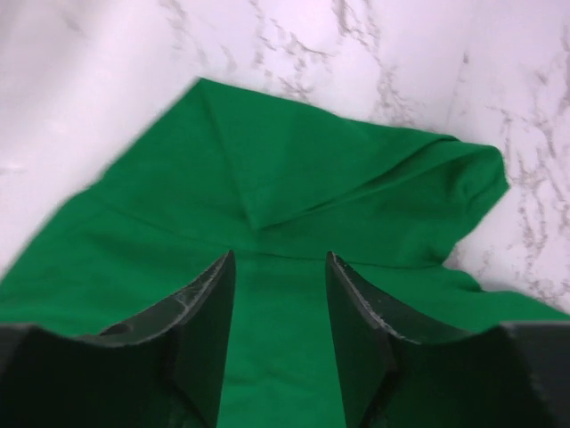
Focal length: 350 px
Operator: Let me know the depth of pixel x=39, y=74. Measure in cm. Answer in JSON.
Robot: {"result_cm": 19.1}
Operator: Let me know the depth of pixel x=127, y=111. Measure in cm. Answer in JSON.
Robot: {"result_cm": 19.4}
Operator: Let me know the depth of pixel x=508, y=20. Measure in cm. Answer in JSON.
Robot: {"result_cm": 21.0}
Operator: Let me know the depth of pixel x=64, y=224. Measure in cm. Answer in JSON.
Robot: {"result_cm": 18.8}
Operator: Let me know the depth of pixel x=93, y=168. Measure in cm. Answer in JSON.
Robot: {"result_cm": 19.3}
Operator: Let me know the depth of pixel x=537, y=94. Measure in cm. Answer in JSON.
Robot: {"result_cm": 21.1}
